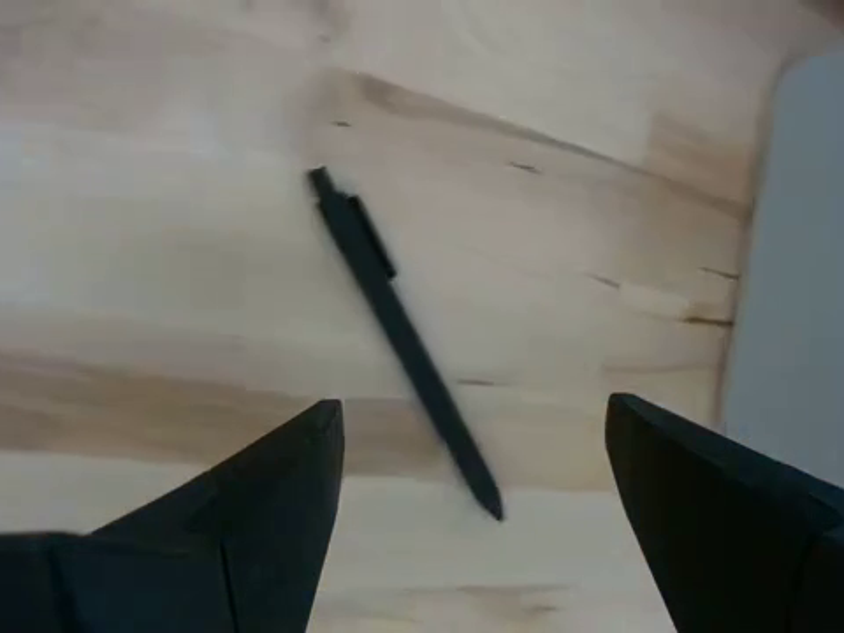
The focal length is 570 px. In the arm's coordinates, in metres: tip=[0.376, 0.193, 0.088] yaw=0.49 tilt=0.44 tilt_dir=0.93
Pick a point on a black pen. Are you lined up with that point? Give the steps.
Black pen: pixel (354, 234)
Spot straight below the gripper: (347, 338)
Gap right in the picture ≈ 0.001 m
Gap up in the picture ≈ 0.034 m
Picture right, in the arm's axes = (cos(yaw), sin(yaw)) = (cos(0.49), sin(0.49)) = (0.882, 0.471)
Picture up, in the arm's axes = (-sin(yaw), cos(yaw)) = (-0.471, 0.882)
Move = gap right × picture right + gap up × picture up = 0.001 × (0.882, 0.471) + 0.034 × (-0.471, 0.882) = (-0.015, 0.030) m
Goal = tip + move = (0.376, 0.193) + (-0.015, 0.030) = (0.361, 0.223) m
Distance to move = √((-0.015)² + 0.030²) = 0.034 m
Lined up (within 0.02 m)? 0.034 ≥ 0.02, so no
